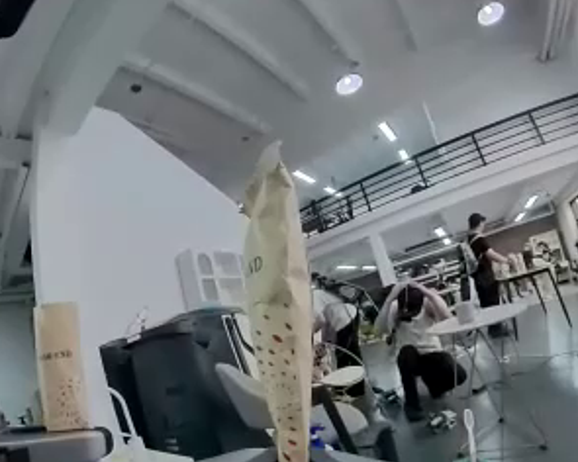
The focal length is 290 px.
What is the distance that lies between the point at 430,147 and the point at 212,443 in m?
6.510

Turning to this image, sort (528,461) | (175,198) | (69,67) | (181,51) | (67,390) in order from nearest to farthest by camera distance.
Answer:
(67,390) → (528,461) → (69,67) → (175,198) → (181,51)

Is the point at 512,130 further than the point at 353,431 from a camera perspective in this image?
Yes

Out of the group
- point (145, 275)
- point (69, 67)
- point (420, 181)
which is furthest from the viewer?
point (420, 181)

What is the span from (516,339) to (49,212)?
161.41 inches

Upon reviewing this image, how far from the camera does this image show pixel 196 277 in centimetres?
290.2

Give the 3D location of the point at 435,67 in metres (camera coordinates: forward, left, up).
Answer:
(5.254, -2.762, 3.306)

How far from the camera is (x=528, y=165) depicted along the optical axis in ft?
15.091

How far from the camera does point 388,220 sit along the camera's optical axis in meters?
5.827

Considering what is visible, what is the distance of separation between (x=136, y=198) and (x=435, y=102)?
5.796 meters

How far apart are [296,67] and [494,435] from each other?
6.109 metres

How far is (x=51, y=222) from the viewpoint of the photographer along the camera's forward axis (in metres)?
1.374

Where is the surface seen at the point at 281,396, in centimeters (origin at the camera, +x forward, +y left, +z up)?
(8.7, 0.3, -5.5)

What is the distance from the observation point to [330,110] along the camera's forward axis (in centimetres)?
615.9

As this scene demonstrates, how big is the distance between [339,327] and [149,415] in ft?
5.695

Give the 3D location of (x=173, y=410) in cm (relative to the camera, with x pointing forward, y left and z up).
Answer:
(117.9, 57.0, -82.7)

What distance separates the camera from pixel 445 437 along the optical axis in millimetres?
1250

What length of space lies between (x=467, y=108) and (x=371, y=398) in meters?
5.696

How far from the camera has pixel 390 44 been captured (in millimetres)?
5167

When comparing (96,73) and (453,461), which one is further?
(96,73)

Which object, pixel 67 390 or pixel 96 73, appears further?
pixel 96 73

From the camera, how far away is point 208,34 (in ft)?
14.659

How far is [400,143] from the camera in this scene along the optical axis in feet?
20.568
